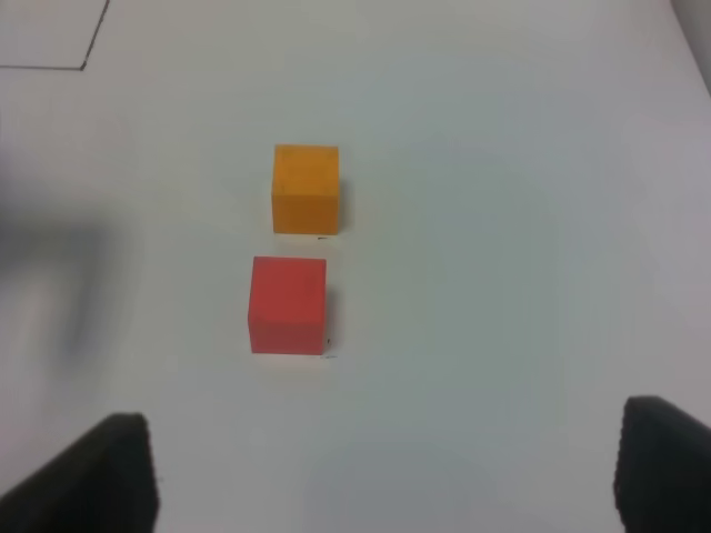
Q: How far is the orange cube at pixel 304,185 in front of your fingers, counting only the direction they point?
A: 11.8 inches
Q: what is distance of the red cube at pixel 287,299 to the camera
A: 14.3 inches
Q: Which way is the red cube at pixel 287,299 from the gripper, left or right?
A: left
